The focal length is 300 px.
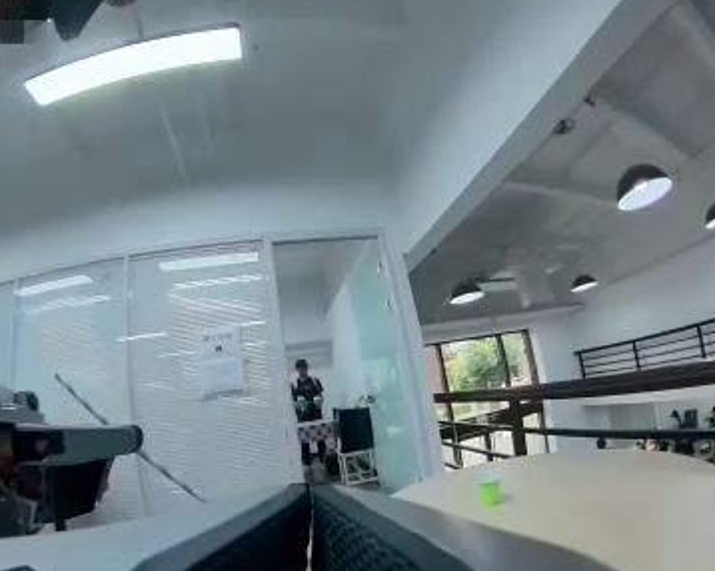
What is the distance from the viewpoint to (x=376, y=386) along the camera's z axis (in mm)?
2653

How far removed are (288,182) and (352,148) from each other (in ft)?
2.335

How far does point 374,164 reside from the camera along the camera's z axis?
2696 mm

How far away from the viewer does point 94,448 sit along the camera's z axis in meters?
0.170

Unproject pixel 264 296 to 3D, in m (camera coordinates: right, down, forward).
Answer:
(-0.651, 0.070, 2.061)

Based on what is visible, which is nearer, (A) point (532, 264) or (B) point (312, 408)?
(B) point (312, 408)

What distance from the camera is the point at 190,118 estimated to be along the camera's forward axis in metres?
2.210

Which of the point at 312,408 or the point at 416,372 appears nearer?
the point at 416,372

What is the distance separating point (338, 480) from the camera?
125.97 inches

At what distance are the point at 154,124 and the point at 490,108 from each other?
99.71 inches

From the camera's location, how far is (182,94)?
200.3 cm

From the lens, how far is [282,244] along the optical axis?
224.9 cm

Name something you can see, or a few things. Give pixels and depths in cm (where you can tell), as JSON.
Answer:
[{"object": "cup", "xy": [490, 494], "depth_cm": 66.6}, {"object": "table", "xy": [614, 520]}]

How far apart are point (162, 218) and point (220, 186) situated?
0.533 meters

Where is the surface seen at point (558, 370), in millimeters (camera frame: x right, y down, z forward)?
(4539, 1759, 6090)

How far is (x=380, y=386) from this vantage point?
2.576 m

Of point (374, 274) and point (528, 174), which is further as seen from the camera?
point (528, 174)

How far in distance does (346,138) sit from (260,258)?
144.5cm
